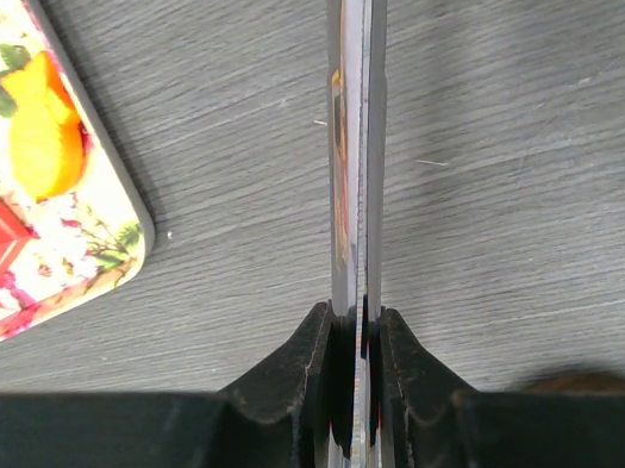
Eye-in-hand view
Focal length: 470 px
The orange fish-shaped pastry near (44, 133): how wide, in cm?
Approximately 3.2 cm.
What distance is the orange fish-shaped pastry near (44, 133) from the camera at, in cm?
About 20.3 cm.
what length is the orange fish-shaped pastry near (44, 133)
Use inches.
Around 2.4 in long.
